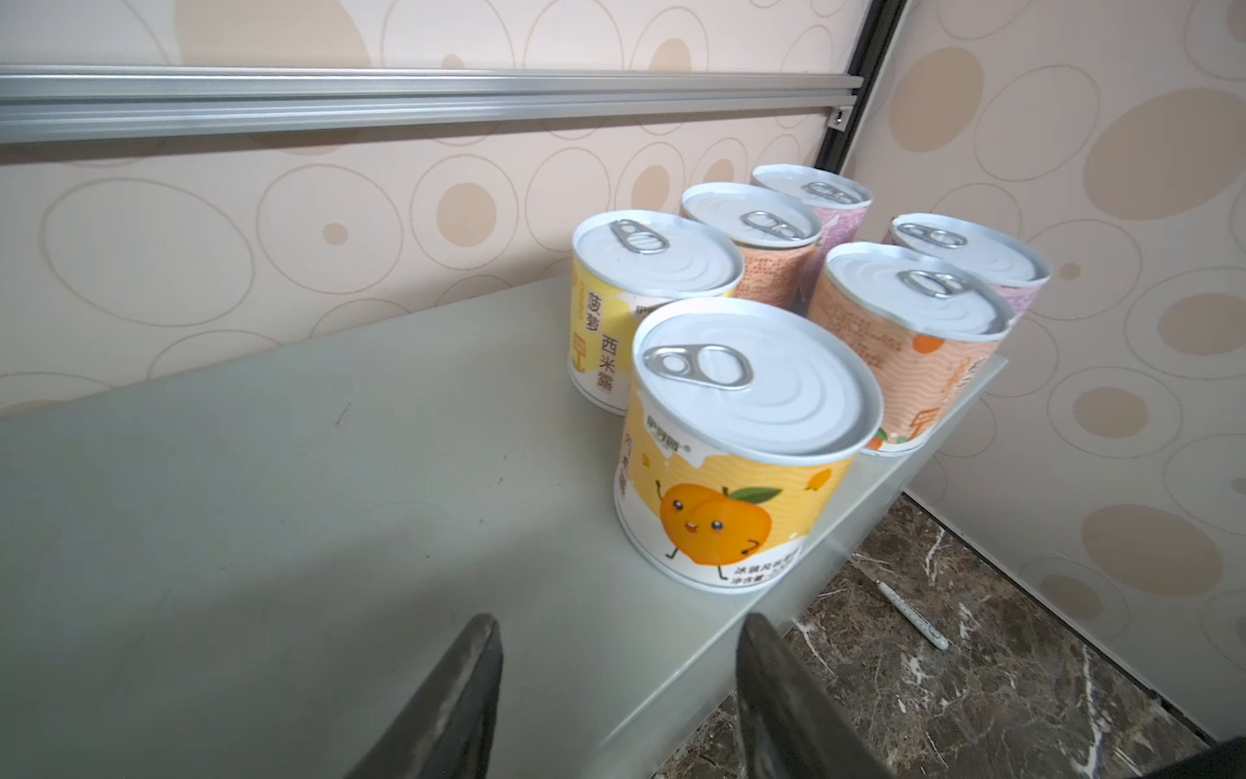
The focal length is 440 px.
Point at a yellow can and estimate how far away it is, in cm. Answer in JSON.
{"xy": [651, 258], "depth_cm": 18.6}
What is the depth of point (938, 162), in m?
0.558
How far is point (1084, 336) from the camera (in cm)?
49.5
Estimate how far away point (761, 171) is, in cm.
28.9
